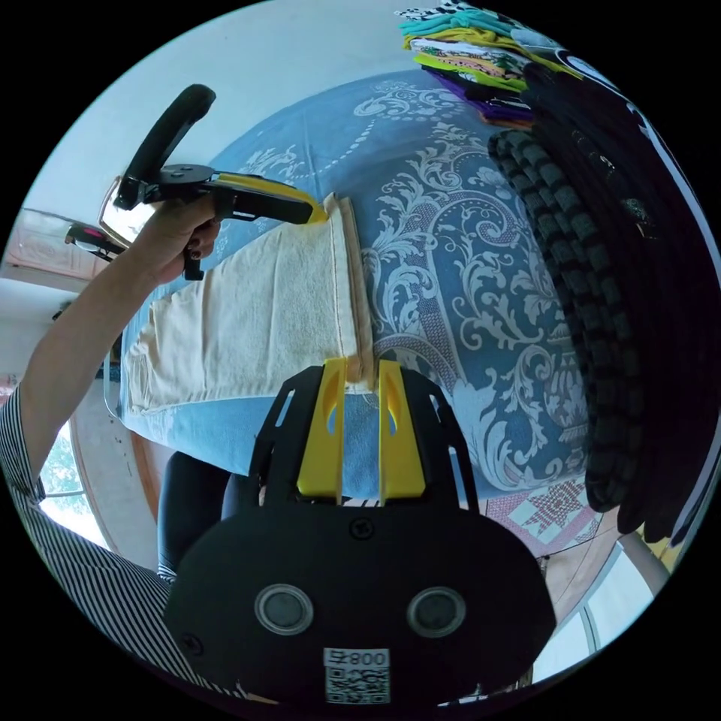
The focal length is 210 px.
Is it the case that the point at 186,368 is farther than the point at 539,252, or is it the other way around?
the point at 186,368

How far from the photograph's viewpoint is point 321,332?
29.2 centimetres

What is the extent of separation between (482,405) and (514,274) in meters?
0.17

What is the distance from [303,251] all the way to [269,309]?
11.2 cm

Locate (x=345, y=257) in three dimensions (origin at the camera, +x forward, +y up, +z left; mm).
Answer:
(284, 157, 27)

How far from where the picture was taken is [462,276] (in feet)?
0.79

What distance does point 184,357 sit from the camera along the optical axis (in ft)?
1.39

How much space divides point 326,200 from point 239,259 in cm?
22.5

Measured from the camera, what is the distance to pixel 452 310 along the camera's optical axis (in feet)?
0.79

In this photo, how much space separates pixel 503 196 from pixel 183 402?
0.79 metres

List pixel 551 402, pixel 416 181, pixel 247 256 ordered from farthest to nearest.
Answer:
pixel 247 256
pixel 416 181
pixel 551 402

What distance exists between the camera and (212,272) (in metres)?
0.42

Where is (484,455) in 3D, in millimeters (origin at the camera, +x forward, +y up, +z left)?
(215, -107, -142)

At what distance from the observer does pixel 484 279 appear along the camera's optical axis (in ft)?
0.75

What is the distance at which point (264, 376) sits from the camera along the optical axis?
325mm

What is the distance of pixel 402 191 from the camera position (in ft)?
0.89

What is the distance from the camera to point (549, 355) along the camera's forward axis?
7.74 inches

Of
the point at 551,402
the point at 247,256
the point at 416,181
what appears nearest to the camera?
the point at 551,402

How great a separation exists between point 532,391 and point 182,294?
2.646ft

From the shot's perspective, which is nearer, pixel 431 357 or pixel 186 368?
pixel 431 357

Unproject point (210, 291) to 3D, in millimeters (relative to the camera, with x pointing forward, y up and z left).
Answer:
(407, 174, 364)

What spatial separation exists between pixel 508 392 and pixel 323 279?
292 mm
